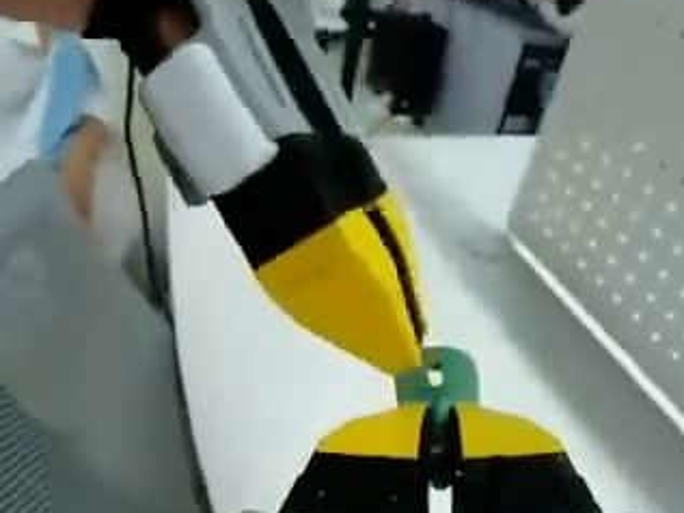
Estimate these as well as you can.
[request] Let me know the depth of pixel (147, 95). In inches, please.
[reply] About 3.5in.
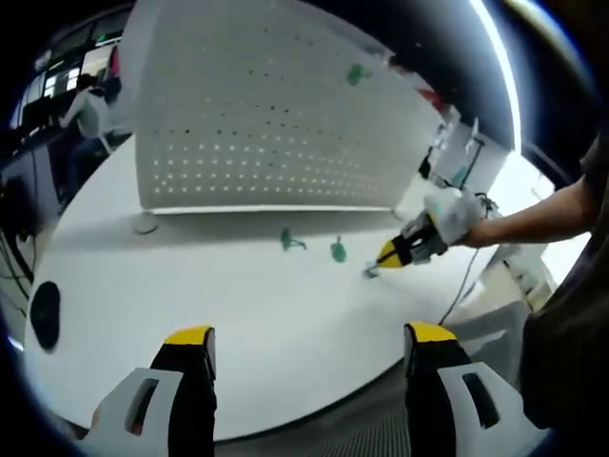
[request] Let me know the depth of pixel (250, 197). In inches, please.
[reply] About 14.9in.
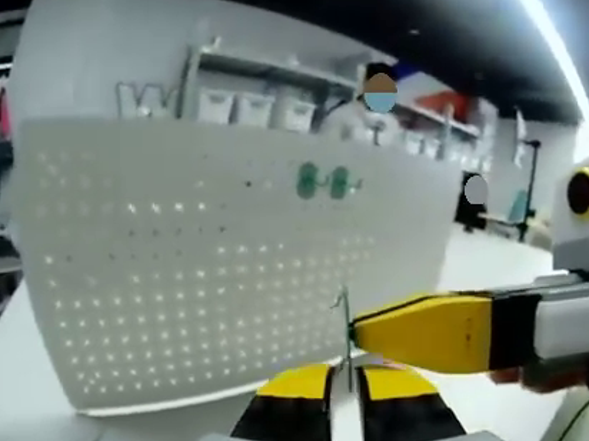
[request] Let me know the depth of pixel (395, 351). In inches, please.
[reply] About 3.6in.
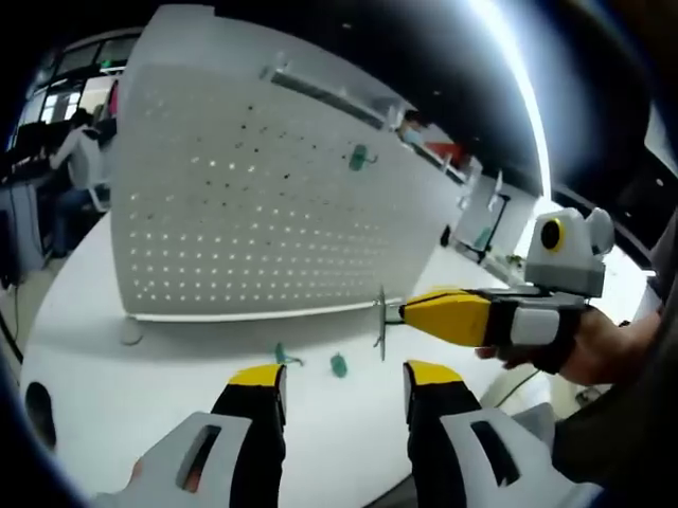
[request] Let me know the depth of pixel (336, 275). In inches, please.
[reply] About 17.5in.
